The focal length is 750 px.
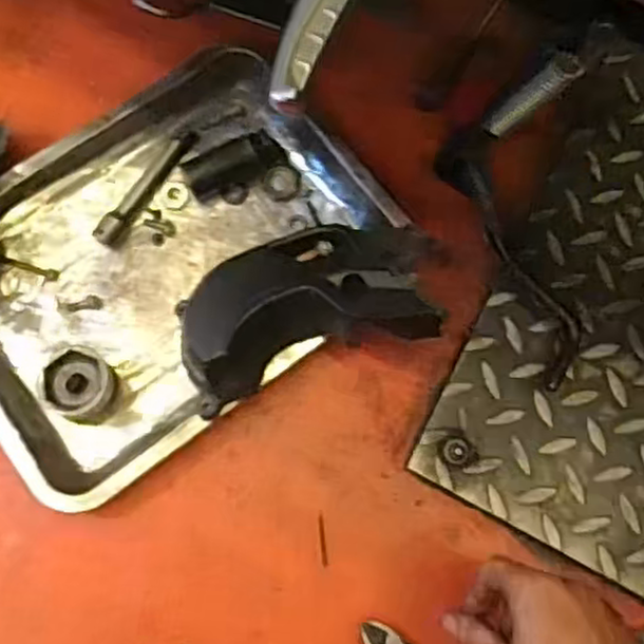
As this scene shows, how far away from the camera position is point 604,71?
67.9 cm

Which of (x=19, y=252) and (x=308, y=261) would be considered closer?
(x=308, y=261)

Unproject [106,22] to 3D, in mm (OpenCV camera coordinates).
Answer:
(-197, -273, 669)

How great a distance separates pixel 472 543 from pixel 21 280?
0.414 metres

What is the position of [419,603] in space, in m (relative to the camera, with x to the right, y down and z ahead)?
(0.072, 0.207, 0.569)

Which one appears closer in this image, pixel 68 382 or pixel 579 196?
pixel 68 382

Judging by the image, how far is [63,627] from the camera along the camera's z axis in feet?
1.845

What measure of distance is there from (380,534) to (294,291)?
20.0 cm

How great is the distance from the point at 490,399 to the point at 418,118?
0.257m

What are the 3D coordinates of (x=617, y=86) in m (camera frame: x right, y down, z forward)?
(0.267, -0.214, 0.675)

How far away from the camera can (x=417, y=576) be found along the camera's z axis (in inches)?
22.58

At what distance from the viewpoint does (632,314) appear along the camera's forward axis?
24.50 inches

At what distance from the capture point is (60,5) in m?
0.663

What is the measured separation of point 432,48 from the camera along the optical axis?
0.673 m

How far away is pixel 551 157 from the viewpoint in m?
0.651

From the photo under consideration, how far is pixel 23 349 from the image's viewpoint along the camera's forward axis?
60.0 cm

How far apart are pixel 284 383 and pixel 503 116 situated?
0.267 metres

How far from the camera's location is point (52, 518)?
57.5cm

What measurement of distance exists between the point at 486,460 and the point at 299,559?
162 mm

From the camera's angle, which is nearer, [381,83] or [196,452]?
[196,452]

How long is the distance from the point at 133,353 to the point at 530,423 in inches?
12.68
